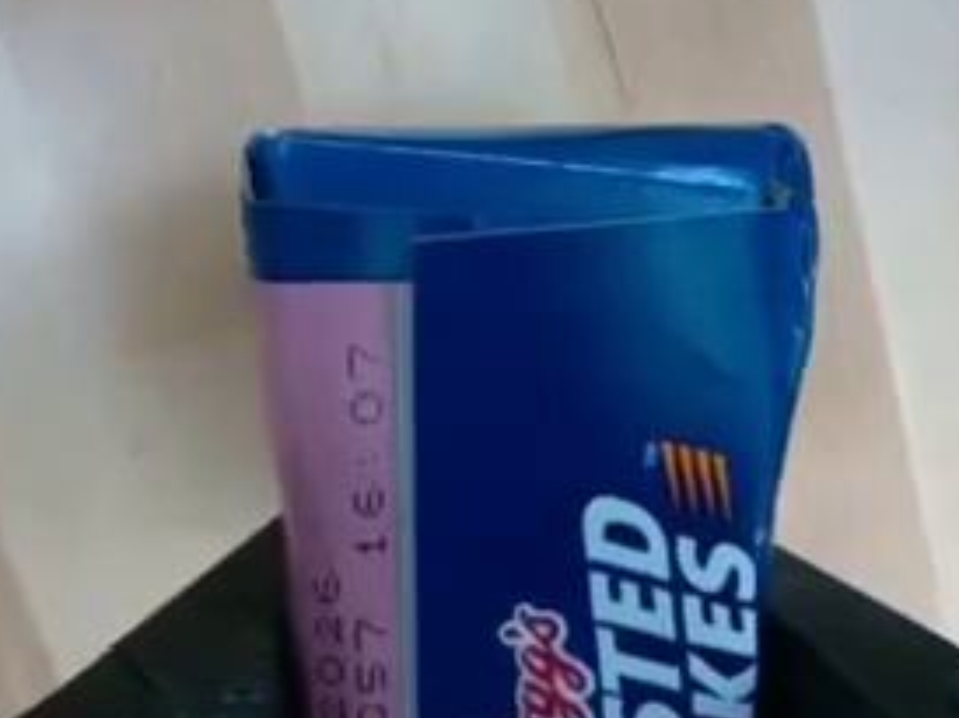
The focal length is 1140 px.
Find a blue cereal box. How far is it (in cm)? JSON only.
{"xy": [537, 541], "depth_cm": 7.4}
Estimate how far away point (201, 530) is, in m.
0.206
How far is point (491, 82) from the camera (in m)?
0.194
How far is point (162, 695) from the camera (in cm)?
6.8
